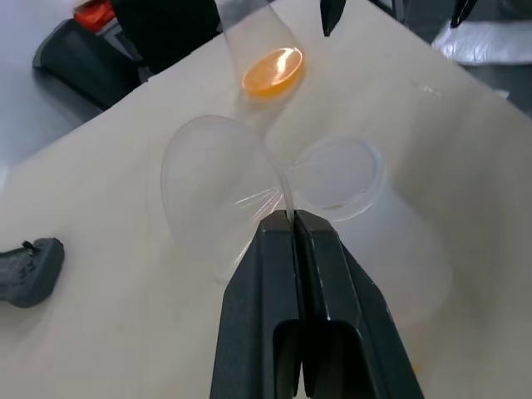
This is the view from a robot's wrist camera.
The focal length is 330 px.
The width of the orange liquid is 5.9 cm.
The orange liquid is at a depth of 45.8 cm.
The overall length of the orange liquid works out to 9.4 cm.
